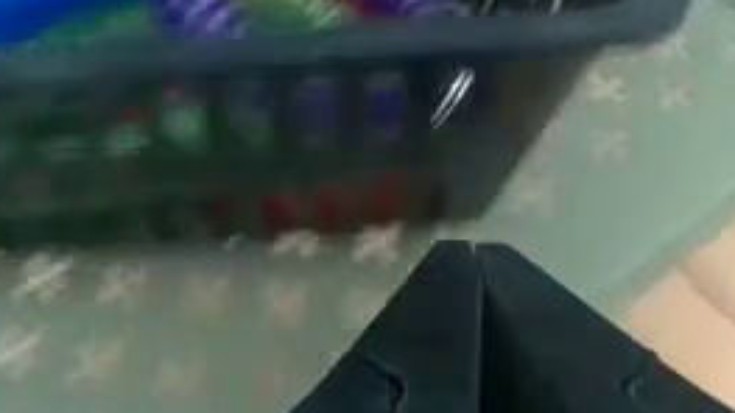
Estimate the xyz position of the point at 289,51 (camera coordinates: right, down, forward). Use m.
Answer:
(-0.008, -0.016, 0.092)

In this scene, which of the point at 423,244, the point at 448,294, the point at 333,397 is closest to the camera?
the point at 333,397

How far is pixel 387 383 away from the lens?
0.071 metres

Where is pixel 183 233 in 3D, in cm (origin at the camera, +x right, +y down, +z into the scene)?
(-2.8, 0.4, 13.8)

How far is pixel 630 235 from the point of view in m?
0.132

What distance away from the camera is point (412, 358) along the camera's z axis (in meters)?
0.075

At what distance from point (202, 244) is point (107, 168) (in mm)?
27

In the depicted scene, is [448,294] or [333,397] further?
[448,294]

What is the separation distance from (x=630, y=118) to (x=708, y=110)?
0.013m

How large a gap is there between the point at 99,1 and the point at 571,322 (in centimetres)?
10.2

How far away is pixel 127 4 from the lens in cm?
14.9

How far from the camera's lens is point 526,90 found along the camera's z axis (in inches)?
3.98

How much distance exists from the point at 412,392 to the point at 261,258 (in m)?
0.072

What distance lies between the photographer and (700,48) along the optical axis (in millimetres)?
151

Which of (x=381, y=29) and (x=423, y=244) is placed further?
(x=423, y=244)

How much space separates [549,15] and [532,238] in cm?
4.8

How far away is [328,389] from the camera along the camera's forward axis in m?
0.071

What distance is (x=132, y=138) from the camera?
10.9 cm

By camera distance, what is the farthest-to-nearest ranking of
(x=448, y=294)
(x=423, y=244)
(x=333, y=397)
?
1. (x=423, y=244)
2. (x=448, y=294)
3. (x=333, y=397)

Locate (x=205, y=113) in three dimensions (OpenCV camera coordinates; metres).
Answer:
(-0.019, -0.011, 0.104)

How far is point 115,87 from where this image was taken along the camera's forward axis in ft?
0.318
